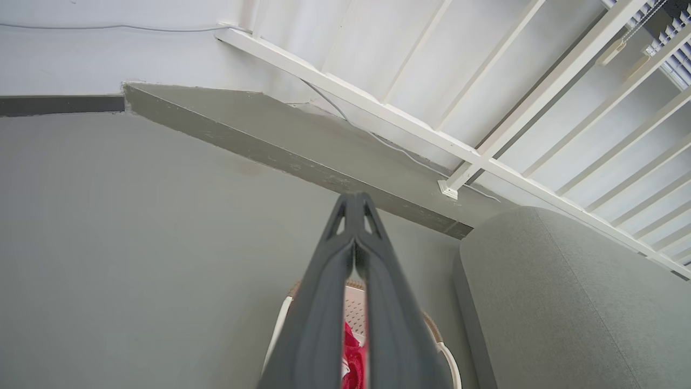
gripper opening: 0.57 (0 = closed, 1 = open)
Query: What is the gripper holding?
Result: Nothing, it appears empty.
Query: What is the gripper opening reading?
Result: It reads 0.57.
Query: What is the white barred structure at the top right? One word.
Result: Railing
Query: If I'm looking through this camera, how far away is the point at (108, 264)? No need to be exact.
Result: 40 centimeters
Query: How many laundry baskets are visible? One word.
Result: One
